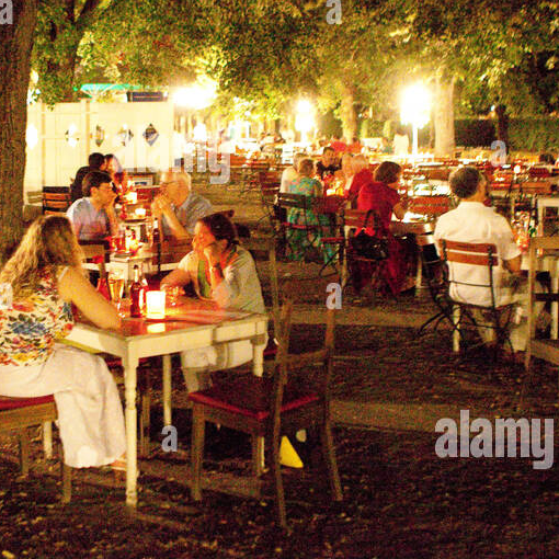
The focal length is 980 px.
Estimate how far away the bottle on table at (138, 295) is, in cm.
565.8
